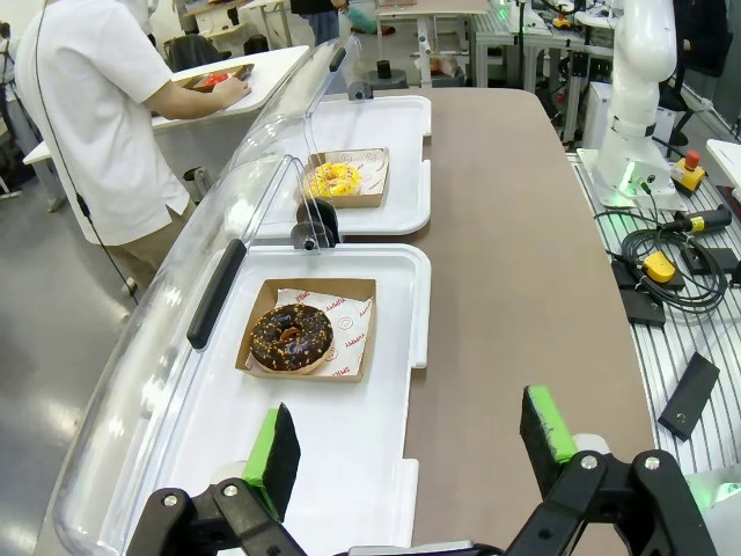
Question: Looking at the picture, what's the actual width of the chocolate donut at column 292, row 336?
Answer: approx. 8.9 centimeters

